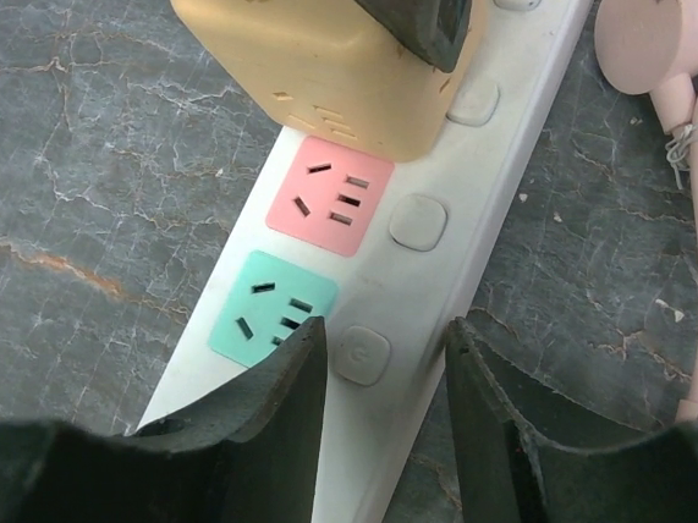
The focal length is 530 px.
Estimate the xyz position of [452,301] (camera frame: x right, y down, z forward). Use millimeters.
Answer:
(30, 11, 147)

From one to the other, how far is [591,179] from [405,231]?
0.068 metres

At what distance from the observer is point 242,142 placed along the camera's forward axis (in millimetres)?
222

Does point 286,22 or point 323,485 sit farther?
point 323,485

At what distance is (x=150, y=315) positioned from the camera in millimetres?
214

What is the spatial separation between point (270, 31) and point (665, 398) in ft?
0.471

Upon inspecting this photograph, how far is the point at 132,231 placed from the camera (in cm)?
22.9

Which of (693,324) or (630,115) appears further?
(630,115)

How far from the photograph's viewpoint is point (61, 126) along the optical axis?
260 millimetres

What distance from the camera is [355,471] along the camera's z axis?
144 millimetres

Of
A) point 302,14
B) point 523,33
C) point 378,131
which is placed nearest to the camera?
point 302,14

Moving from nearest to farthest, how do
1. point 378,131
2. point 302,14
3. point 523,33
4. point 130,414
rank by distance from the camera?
point 302,14 < point 378,131 < point 523,33 < point 130,414

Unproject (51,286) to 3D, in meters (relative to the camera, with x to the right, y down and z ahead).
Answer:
(-0.126, 0.011, 0.236)

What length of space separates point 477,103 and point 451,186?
27 mm

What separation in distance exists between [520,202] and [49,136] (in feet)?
0.722

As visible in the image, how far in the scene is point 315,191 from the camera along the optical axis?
6.62 inches

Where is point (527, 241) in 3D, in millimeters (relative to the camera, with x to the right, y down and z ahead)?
(60, -7, 172)

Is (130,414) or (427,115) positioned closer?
(427,115)

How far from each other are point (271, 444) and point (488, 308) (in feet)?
0.358

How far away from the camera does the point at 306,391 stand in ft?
0.357

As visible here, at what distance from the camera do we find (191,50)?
0.246 m

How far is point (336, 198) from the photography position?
0.165 m

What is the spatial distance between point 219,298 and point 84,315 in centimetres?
8.8
